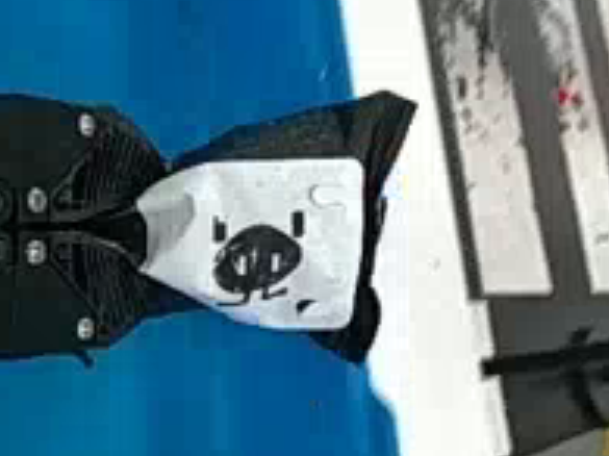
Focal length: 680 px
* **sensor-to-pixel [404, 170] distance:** 0.43 meters.
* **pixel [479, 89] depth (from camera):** 2.09 meters.
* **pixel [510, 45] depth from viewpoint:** 2.33 meters.
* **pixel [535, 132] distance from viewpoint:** 2.31 meters.
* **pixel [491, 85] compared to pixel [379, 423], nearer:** Pixel [379, 423].
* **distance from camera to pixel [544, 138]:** 2.35 meters.
